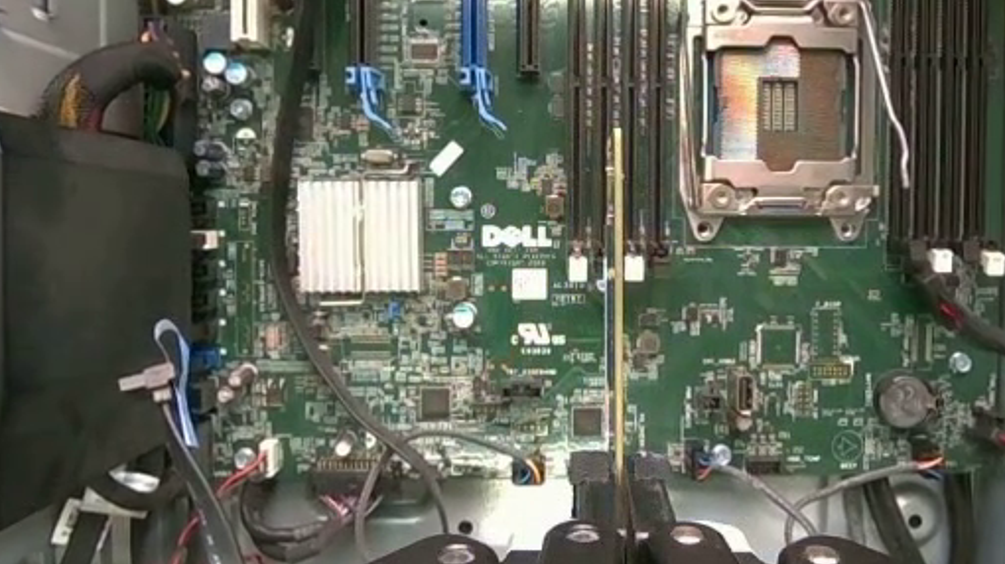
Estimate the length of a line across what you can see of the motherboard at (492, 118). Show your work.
Actual size ≈ 30.8 cm
Edge pixels: (200, 118), (1002, 118)
Apparent size = 1002 - 200 = 802 px
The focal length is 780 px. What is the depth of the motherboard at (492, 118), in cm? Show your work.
Distance from the camera = focal length · actual size / apparent size = 780 · 30.8 / 802 = 30.0 cm
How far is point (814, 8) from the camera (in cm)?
29.5
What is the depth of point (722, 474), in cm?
30.7
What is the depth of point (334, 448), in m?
0.295
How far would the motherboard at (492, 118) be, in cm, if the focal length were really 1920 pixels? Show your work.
Distance from the camera = focal length · actual size / apparent size = 1920 · 30.8 / 802 = 73.7 cm
